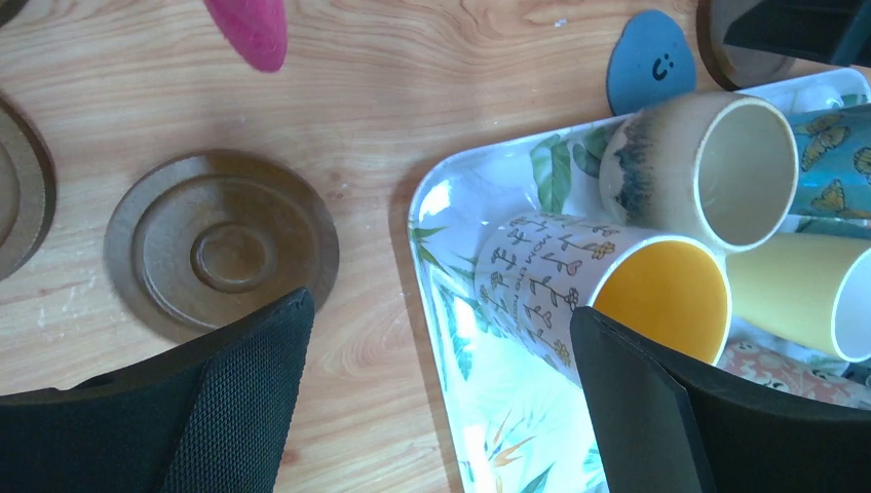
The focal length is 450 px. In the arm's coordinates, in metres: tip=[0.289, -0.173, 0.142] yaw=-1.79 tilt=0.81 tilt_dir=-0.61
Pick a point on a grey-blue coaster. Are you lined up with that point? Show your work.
Grey-blue coaster: pixel (651, 69)
Going straight down, the gripper lands at: (364, 251)
Offset right in the picture ≈ 0.210 m
Offset up in the picture ≈ 0.129 m
Picture right, in the arm's axes = (cos(yaw), sin(yaw)) = (cos(-1.79), sin(-1.79)) = (-0.217, -0.976)
Picture up, in the arm's axes = (-sin(yaw), cos(yaw)) = (0.976, -0.217)
Move = offset right · picture right + offset up · picture up = 0.210 · (-0.217, -0.976) + 0.129 · (0.976, -0.217) = (0.080, -0.233) m
Target = tip + move = (0.289, -0.173) + (0.080, -0.233) = (0.369, -0.406) m
Distance to move = √(0.080² + (-0.233)²) = 0.246 m
Lined up (within 0.02 m)? 0.246 ≥ 0.02, so no
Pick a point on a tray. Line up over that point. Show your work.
Tray: pixel (518, 418)
Going straight down, the gripper lands at: (364, 251)
Offset right in the picture ≈ 0.115 m
Offset up in the picture ≈ -0.130 m
Picture right, in the arm's axes = (cos(yaw), sin(yaw)) = (cos(-1.79), sin(-1.79)) = (-0.217, -0.976)
Picture up, in the arm's axes = (-sin(yaw), cos(yaw)) = (0.976, -0.217)
Move = offset right · picture right + offset up · picture up = 0.115 · (-0.217, -0.976) + (-0.130) · (0.976, -0.217) = (-0.152, -0.084) m
Target = tip + move = (0.289, -0.173) + (-0.152, -0.084) = (0.137, -0.257) m
Distance to move = √((-0.152)² + (-0.084)²) = 0.174 m
Lined up before the move (within 0.02 m)? 0.174 ≥ 0.02, so no
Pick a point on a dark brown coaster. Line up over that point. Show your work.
Dark brown coaster: pixel (28, 194)
Going straight down, the gripper lands at: (364, 251)
Offset right in the picture ≈ -0.158 m
Offset up in the picture ≈ 0.032 m
Picture right, in the arm's axes = (cos(yaw), sin(yaw)) = (cos(-1.79), sin(-1.79)) = (-0.217, -0.976)
Picture up, in the arm's axes = (-sin(yaw), cos(yaw)) = (0.976, -0.217)
Move = offset right · picture right + offset up · picture up = -0.158 · (-0.217, -0.976) + 0.032 · (0.976, -0.217) = (0.066, 0.147) m
Target = tip + move = (0.289, -0.173) + (0.066, 0.147) = (0.355, -0.026) m
Distance to move = √(0.066² + 0.147²) = 0.161 m
Lined up before the move (within 0.02 m)? 0.161 ≥ 0.02, so no
